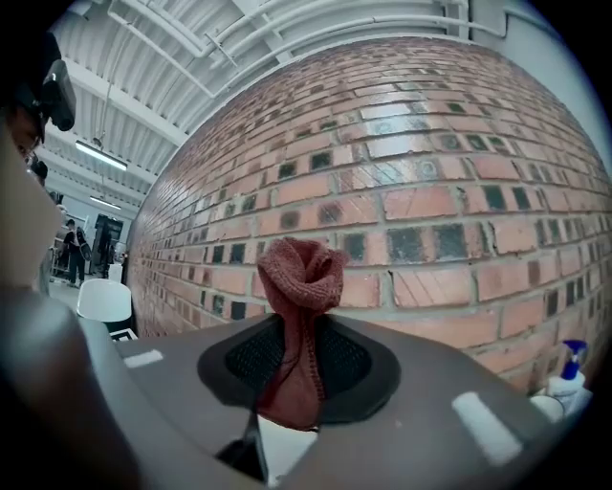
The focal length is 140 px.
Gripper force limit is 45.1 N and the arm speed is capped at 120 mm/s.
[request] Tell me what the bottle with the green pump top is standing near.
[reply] The bottle's pump top is blue, not green, and it stands near the brick wall.
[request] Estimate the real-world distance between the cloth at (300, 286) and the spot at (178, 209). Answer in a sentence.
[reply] The vector from the cloth at (300, 286) to the spot at (178, 209) has a length of 0.841 meters.
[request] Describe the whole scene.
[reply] A reddish-brown knitted item is held up above a grey surface, in front of a brick wall with scattered dark bricks. A white chair and a person in dark clothes are visible in the background on the left, under a white ceiling with pipes and strip lights. A bottle with a blue pump top is at the right edge.
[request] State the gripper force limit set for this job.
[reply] 45.1 N
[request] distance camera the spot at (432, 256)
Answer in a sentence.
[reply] The depth of the spot at (432, 256) is 0.157 meters.
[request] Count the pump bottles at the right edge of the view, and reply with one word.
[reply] One
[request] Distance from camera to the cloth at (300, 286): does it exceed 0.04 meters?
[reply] yes
